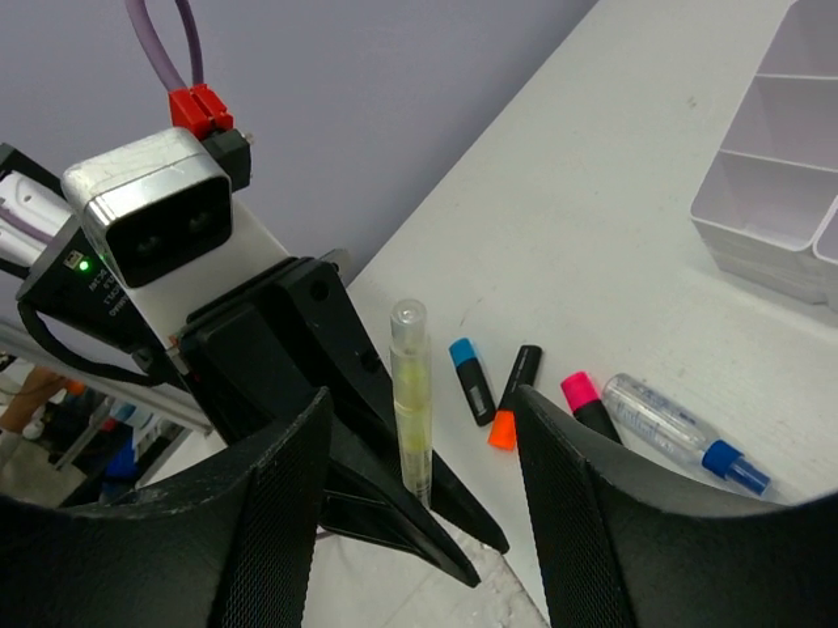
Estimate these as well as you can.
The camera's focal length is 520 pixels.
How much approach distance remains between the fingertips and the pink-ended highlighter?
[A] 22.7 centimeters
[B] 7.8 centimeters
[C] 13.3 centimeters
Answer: C
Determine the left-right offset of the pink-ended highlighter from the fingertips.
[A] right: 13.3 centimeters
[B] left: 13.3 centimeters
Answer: A
